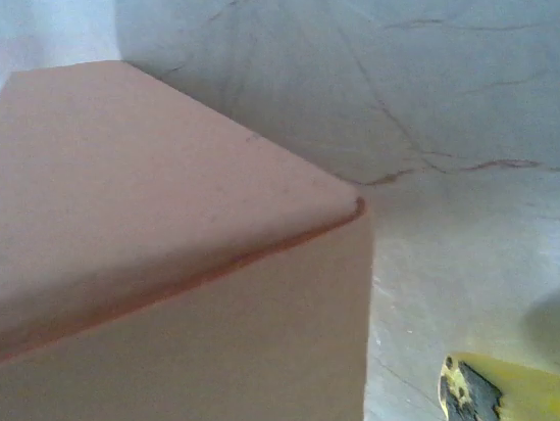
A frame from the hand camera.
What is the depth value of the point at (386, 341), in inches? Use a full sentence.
The distance between the lens and the point at (386, 341) is 4.5 inches.
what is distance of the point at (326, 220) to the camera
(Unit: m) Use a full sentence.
The point at (326, 220) sits 0.064 meters from the camera.
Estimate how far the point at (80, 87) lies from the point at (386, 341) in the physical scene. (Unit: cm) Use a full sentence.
The direct distance between the point at (386, 341) and the point at (80, 87) works out to 12.4 centimeters.
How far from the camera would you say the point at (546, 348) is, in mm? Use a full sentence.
The point at (546, 348) is at a depth of 81 millimeters.
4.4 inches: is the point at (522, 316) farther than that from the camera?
No
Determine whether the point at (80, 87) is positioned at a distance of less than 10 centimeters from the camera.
No
